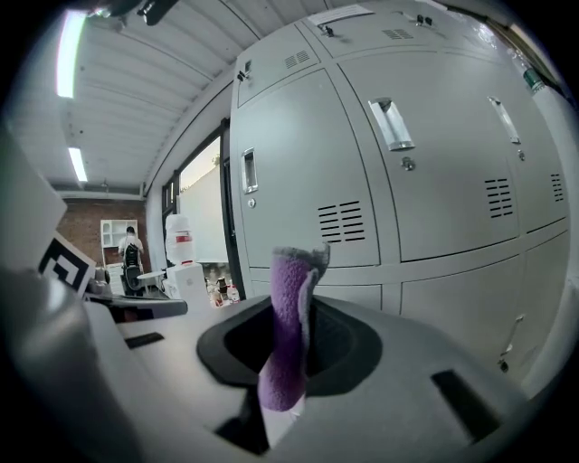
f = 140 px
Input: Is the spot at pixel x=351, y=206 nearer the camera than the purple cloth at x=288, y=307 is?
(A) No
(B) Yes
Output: (A)
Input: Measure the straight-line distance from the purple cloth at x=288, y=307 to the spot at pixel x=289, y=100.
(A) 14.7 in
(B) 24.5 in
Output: (A)
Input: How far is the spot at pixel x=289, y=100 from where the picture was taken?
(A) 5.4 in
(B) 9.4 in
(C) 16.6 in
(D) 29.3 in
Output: (B)
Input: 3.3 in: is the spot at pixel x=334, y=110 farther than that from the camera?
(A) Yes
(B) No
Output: (A)
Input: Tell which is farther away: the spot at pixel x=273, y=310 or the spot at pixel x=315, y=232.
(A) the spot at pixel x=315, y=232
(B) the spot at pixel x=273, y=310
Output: (A)
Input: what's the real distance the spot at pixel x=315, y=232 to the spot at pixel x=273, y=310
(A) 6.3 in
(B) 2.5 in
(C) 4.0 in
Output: (A)
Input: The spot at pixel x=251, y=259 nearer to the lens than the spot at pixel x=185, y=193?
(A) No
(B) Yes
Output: (B)
